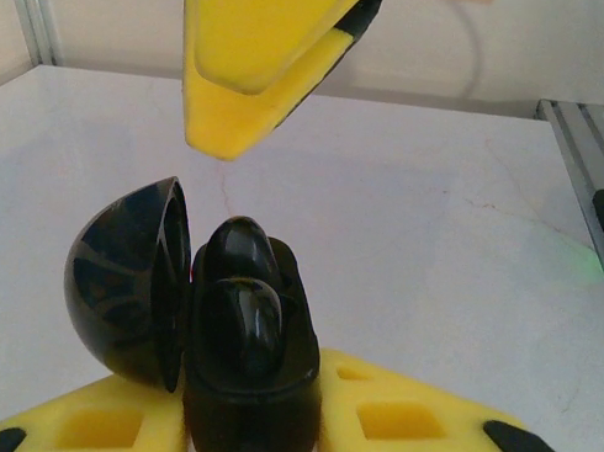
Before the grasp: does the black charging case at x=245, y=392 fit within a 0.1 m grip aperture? Yes
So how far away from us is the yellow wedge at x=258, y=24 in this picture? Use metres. 0.088
